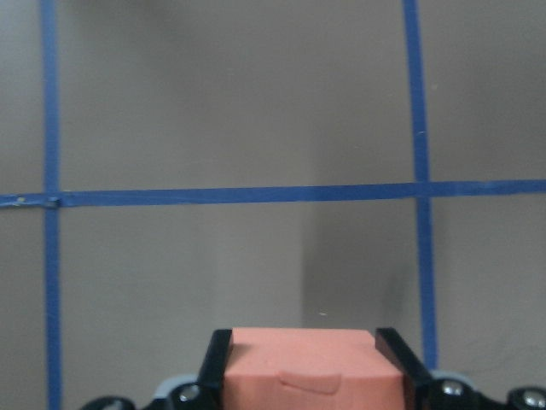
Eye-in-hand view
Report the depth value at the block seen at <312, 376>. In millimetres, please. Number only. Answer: 128
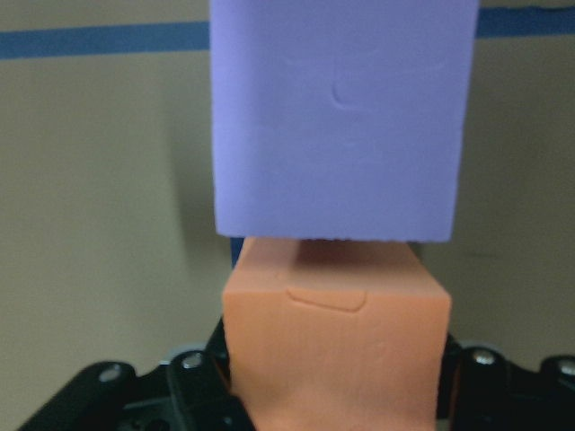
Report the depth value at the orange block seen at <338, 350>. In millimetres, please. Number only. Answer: 112
